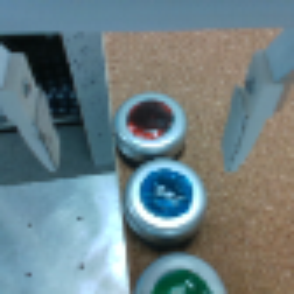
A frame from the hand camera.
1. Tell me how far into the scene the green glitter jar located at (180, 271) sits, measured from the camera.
About 269 mm
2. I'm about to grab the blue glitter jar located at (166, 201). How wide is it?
About 64 mm
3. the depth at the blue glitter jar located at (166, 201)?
About 292 mm
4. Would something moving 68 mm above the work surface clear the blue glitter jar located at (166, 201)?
Yes
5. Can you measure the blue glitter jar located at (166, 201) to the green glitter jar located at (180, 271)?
About 53 mm
